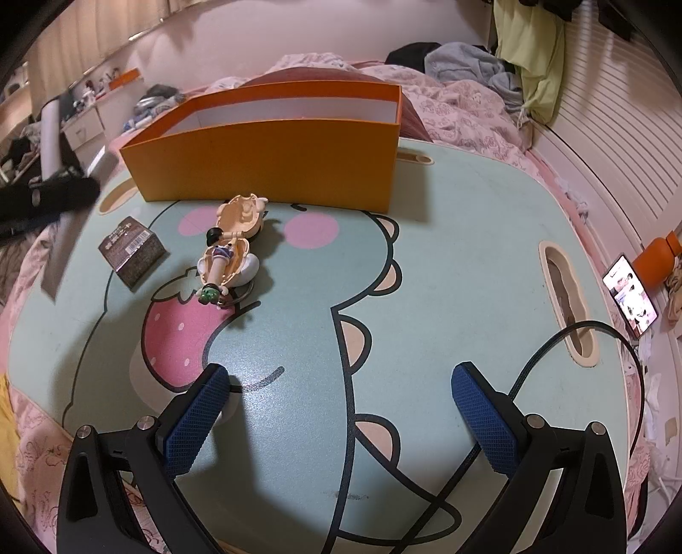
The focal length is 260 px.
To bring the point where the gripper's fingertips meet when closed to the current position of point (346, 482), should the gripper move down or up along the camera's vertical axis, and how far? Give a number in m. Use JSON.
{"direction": "down", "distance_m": 0.041}

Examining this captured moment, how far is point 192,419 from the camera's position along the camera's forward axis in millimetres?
72

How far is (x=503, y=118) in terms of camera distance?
20.96 inches

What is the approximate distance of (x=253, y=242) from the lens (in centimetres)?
16.2

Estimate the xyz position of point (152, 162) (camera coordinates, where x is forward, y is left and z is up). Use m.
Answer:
(0.159, 0.158, 0.107)

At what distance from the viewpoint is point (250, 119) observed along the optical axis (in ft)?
0.749

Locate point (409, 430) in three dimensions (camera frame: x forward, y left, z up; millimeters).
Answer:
(98, -29, -59)

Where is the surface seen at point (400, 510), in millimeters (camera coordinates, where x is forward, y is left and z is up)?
(77, -24, -89)

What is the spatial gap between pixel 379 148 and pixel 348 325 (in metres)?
0.101

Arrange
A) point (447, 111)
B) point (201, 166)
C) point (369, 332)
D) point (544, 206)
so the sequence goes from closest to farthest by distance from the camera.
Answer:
point (369, 332)
point (201, 166)
point (544, 206)
point (447, 111)

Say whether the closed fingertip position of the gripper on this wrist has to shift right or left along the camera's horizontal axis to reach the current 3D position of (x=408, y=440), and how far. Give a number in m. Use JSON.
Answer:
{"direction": "right", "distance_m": 0.028}

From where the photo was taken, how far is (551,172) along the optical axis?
0.531 meters

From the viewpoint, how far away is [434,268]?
0.147 metres

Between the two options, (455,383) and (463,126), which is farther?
(463,126)

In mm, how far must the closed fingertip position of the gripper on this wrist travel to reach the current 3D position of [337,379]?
17

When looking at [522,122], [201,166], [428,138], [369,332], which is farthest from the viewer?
[522,122]

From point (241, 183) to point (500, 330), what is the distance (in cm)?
19.4

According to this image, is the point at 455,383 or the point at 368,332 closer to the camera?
the point at 455,383

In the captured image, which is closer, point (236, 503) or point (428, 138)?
point (236, 503)

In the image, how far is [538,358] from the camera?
0.111 meters

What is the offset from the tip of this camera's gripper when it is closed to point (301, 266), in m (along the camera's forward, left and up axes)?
(0.020, 0.024, 0.050)

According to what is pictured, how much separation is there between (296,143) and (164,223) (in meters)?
0.133

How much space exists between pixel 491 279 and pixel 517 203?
0.107m

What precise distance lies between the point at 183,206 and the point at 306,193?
0.115 meters

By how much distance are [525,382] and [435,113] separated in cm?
57.6

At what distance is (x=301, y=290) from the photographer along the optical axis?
140 millimetres

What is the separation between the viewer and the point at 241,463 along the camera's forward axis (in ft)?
0.293
